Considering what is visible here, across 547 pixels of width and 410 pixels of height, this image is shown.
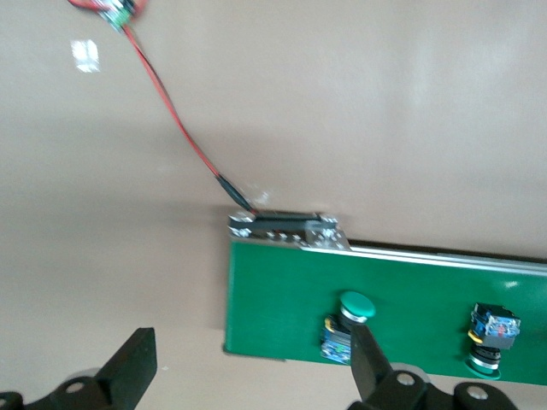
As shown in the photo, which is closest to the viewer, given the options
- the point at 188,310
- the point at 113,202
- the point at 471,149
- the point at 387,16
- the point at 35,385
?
the point at 387,16

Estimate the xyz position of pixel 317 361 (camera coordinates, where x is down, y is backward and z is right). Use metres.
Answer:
(0.187, -0.403, 0.050)

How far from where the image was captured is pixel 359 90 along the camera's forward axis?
378 millimetres

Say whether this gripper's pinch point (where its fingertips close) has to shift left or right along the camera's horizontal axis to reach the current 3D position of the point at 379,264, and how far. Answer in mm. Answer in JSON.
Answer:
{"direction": "right", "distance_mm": 123}

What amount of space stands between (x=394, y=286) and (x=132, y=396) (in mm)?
310

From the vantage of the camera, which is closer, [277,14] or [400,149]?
[277,14]

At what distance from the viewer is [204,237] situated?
438 millimetres

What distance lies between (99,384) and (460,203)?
0.425 meters

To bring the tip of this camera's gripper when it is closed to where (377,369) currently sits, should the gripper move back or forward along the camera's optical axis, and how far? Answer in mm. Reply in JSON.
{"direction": "back", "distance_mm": 50}

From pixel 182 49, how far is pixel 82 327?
41.3cm

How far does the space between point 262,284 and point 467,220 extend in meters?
0.271

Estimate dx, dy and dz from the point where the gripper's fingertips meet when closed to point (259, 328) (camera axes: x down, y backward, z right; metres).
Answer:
(0.081, -0.231, -0.010)

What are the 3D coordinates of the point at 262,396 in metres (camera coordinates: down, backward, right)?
(0.294, -0.514, -0.021)

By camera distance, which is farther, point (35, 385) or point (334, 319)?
point (35, 385)

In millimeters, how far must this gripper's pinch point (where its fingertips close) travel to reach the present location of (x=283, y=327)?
243

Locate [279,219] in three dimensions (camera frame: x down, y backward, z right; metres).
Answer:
(0.013, -0.379, 0.004)

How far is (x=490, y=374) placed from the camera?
382mm

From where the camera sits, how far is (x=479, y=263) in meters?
0.365

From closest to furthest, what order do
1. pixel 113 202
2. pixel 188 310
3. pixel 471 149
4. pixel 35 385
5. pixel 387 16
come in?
pixel 387 16 < pixel 471 149 < pixel 113 202 < pixel 188 310 < pixel 35 385

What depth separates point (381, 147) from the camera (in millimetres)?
396

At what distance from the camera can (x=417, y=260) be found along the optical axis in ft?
1.188

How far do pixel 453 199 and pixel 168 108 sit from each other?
1.197ft

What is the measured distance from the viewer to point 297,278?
1.224 ft

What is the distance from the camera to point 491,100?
376mm

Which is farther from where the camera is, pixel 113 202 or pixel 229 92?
pixel 113 202

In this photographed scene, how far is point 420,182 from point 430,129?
0.209 feet

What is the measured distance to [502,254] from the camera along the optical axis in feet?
1.414
